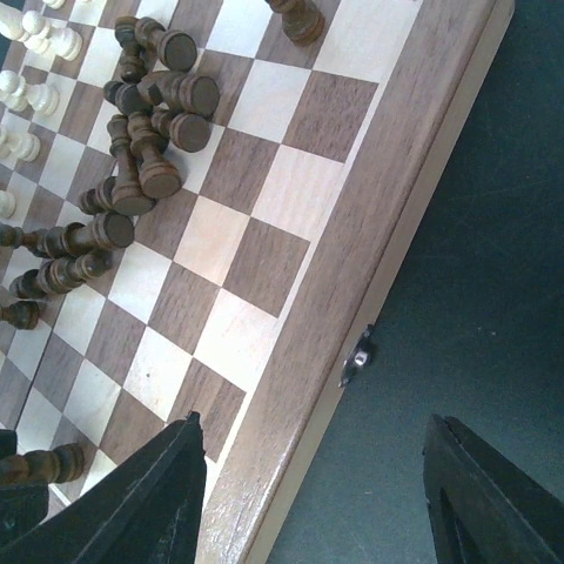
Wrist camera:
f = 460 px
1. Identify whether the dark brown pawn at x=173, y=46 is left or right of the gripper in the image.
left
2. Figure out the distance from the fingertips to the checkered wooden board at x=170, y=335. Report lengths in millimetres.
about 115 millimetres
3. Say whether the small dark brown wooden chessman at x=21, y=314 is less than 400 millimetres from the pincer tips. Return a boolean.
true
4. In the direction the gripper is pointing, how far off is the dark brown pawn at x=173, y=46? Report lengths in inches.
about 5.8 inches
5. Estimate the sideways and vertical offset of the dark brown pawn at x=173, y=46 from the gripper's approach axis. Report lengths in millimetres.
left by 60 millimetres and up by 78 millimetres
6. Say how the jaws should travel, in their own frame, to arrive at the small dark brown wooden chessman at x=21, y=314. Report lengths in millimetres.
left by 147 millimetres, down by 44 millimetres and forward by 128 millimetres
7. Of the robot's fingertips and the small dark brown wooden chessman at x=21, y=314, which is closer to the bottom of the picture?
the robot's fingertips
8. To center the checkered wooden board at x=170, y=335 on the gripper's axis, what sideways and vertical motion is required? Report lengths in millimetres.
left by 59 millimetres and down by 33 millimetres
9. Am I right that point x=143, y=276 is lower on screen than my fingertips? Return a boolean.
false
